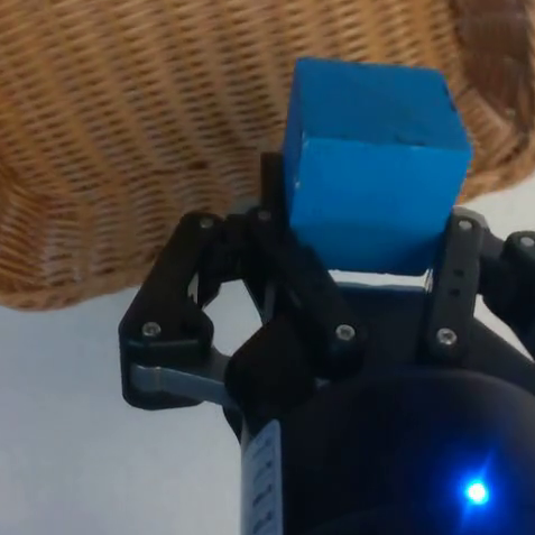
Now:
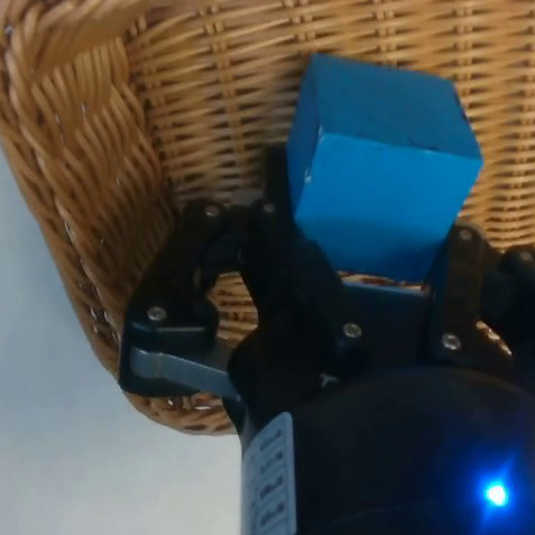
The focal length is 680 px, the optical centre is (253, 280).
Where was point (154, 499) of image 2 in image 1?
[68, 412]
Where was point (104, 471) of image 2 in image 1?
[18, 388]
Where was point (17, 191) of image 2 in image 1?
out of view
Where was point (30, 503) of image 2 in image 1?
out of view
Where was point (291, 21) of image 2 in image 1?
out of view
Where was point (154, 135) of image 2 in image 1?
out of view
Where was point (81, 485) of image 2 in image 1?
[2, 404]
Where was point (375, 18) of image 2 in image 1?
out of view
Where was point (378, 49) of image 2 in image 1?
out of view
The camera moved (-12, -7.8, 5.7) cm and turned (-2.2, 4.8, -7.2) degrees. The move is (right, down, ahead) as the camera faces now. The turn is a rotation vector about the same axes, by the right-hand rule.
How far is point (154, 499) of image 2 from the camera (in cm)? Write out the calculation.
Same point in image 1: (68, 412)
Lens distortion: small
Corrected for the turn = (68, 412) rotated by (2.2, -4.8, 7.2) degrees = (-7, 360)
Disparity in x = -7 − 154 = -161 px
Pixels from centre = -7 − 253 = -260 px
Depth = (focal length × move right − pixels from centre × move ahead) / disparity = (680 × (-12) − (-260) × 5.7) / (-161) = (-8160 − (-1482)) / (-161) = -6678 / (-161) = 41.5 cm
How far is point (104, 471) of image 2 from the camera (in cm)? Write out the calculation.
Same point in image 1: (18, 388)
Lens distortion: small
Corrected for the turn = (18, 388) rotated by (2.2, -4.8, 7.2) degrees = (-57, 330)
Disparity in x = -57 − 104 = -161 px
Pixels from centre = -57 − 253 = -310 px
Depth = (focal length × move right − pixels from centre × move ahead) / disparity = (680 × (-12) − (-310) × 5.7) / (-161) = (-8160 − (-1767)) / (-161) = -6393 / (-161) = 39.7 cm
